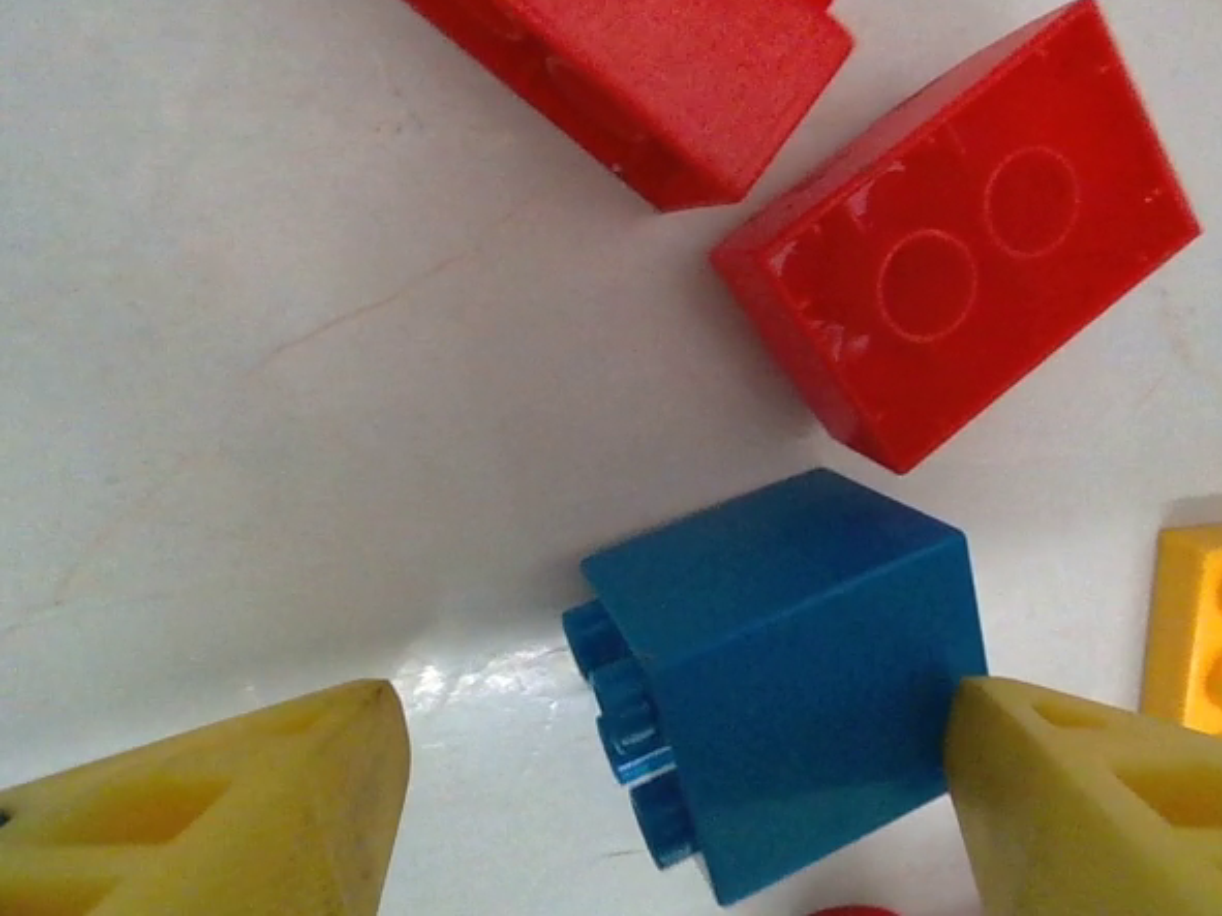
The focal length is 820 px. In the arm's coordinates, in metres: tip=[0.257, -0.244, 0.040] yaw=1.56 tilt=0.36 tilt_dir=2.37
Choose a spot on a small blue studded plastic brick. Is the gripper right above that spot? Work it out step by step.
Small blue studded plastic brick: pixel (797, 699)
Going straight down, the gripper lands at: (676, 721)
Error right in the picture ≈ 0.011 m
Error up in the picture ≈ 0.006 m
Picture right, in the arm's axes = (cos(yaw), sin(yaw)) = (cos(1.56), sin(1.56)) = (0.011, 1.000)
Picture up, in the arm's axes = (-sin(yaw), cos(yaw)) = (-1.000, 0.011)
Move = error right × picture right + error up × picture up = 0.011 × (0.011, 1.000) + 0.006 × (-1.000, 0.011) = (-0.006, 0.011) m
New position = tip + move = (0.257, -0.244) + (-0.006, 0.011) = (0.251, -0.233) m
Distance to move = √((-0.006)² + 0.011²) = 0.013 m
Lined up (within 0.02 m)? 0.013 < 0.02, so yes
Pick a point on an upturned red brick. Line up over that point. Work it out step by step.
Upturned red brick: pixel (962, 234)
Going straight down, the gripper lands at: (676, 721)
Error right in the picture ≈ 0.034 m
Error up in the picture ≈ 0.054 m
Picture right, in the arm's axes = (cos(yaw), sin(yaw)) = (cos(1.56), sin(1.56)) = (0.011, 1.000)
Picture up, in the arm's axes = (-sin(yaw), cos(yaw)) = (-1.000, 0.011)
Move = error right × picture right + error up × picture up = 0.034 × (0.011, 1.000) + 0.054 × (-1.000, 0.011) = (-0.054, 0.035) m
New position = tip + move = (0.257, -0.244) + (-0.054, 0.035) = (0.203, -0.209) m
Distance to move = √((-0.054)² + 0.035²) = 0.064 m
Lined up before the move (within 0.02 m)? 0.064 ≥ 0.02, so no
